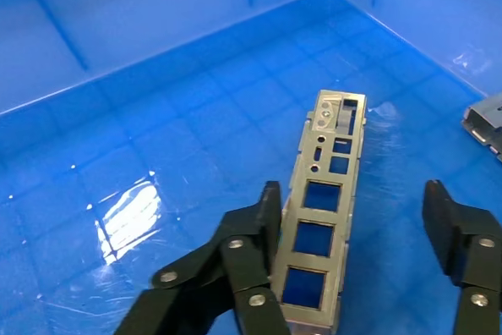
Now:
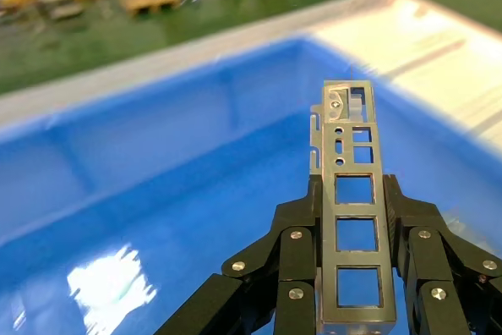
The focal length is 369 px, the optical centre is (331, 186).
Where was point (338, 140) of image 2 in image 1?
moved
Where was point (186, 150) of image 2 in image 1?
[193, 26]
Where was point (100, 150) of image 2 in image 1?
[89, 13]
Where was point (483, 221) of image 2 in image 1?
out of view
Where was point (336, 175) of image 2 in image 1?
moved
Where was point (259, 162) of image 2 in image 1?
[278, 41]
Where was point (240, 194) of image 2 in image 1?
[257, 75]
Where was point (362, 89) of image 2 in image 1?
moved
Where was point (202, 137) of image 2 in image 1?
[211, 11]
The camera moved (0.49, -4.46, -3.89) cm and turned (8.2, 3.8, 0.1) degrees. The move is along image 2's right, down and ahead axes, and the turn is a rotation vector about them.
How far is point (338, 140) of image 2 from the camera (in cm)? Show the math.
In image 1: it moved, so can't triangulate
Estimated depth ≈ 17.4 cm
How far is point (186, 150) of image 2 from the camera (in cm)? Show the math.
In image 1: (193, 26)
Lens distortion: small
Corrected for the turn = (193, 26) rotated by (-8.2, -3.8, -0.1) degrees = (172, 82)
Parallax in y = 82 - 150 = -68 px
Pixels from centre = 82 - 186 = -104 px
Depth = (focal length * move down - pixels from centre * move ahead) / parallax = (369 * (-4.46) - (-104) * (-3.89)) / (-68) = (-1645.74 - 404.56) / (-68) = -2050.3 / (-68) = 30.2 cm
